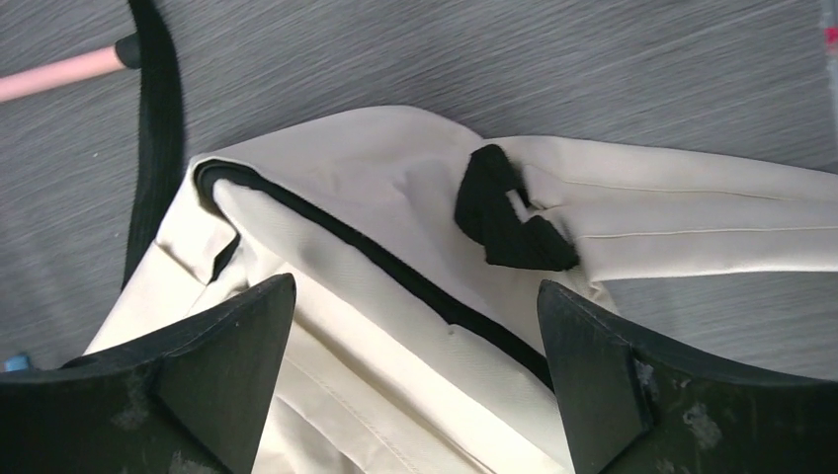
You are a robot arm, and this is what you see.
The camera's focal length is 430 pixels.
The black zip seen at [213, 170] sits 17cm from the camera.
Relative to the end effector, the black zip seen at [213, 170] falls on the left.
